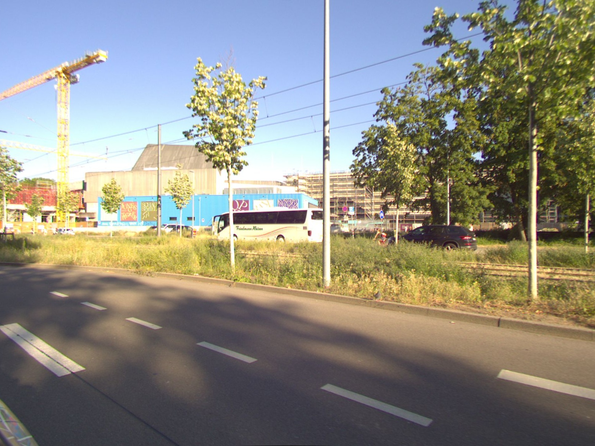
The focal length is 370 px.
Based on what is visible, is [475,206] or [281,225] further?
[281,225]

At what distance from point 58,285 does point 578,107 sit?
11363mm

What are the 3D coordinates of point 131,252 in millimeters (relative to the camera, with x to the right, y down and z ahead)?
(-6224, 1071, 13752)

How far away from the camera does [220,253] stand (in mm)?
12172

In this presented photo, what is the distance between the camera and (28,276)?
37.6 ft

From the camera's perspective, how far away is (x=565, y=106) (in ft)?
17.6

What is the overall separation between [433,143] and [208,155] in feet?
78.8

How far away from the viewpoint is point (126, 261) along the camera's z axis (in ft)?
44.3

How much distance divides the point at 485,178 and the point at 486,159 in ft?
9.38

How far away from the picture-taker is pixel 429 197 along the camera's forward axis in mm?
31176

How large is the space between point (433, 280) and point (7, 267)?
15.9 meters

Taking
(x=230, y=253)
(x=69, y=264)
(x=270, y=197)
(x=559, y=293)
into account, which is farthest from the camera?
(x=270, y=197)

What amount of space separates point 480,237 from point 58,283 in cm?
1758

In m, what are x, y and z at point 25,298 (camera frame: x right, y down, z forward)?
(-5.82, 1.56, 7.81)

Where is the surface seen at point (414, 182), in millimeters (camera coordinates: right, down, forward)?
(5868, -1965, 18781)

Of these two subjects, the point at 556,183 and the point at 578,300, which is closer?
the point at 578,300

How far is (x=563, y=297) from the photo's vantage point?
6514 mm

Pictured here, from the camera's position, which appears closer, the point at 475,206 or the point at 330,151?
the point at 330,151

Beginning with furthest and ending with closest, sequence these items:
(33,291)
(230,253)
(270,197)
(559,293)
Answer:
(270,197)
(230,253)
(33,291)
(559,293)

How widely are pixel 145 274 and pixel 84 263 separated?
4.23m

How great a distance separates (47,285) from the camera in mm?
9789

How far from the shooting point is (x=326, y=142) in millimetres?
8038

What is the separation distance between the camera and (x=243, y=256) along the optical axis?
12.1m
